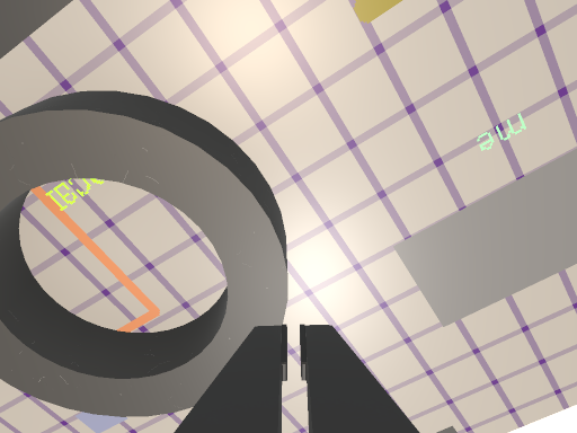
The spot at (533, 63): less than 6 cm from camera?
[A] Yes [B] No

[B] No

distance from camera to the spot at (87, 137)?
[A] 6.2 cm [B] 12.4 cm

[B] 12.4 cm

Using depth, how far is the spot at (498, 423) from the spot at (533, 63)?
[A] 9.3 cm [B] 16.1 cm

[B] 16.1 cm

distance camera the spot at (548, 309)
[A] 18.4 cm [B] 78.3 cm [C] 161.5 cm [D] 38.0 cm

[A] 18.4 cm

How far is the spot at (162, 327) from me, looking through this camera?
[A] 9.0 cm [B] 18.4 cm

[B] 18.4 cm

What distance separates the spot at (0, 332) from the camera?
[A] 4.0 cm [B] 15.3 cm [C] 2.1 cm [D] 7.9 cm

[B] 15.3 cm

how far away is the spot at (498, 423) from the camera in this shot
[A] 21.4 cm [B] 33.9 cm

[A] 21.4 cm

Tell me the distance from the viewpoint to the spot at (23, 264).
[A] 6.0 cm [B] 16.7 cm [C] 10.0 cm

[B] 16.7 cm

